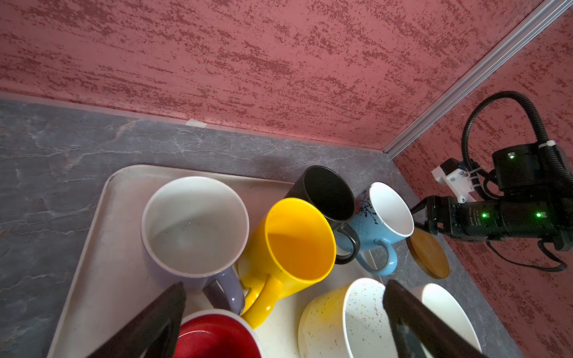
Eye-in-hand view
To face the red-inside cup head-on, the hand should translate 66mm left and 122mm down.
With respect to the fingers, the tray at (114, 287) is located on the left.
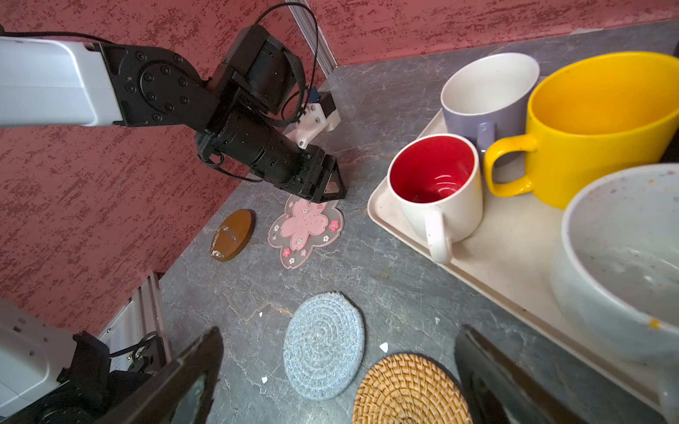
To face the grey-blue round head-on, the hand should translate 11mm left and 169mm down.
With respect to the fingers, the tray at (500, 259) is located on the right.
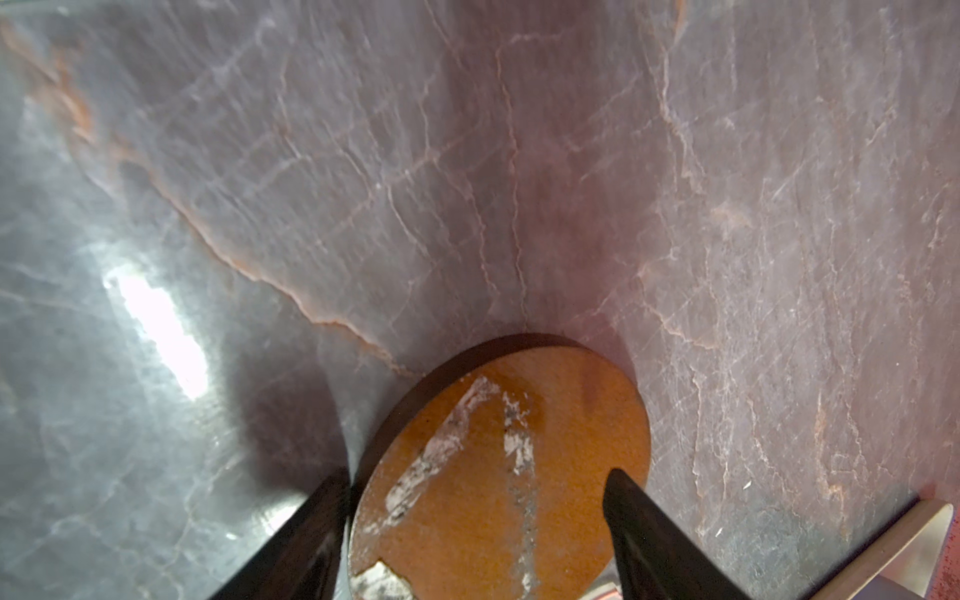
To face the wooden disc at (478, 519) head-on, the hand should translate 1mm right and 15mm down.
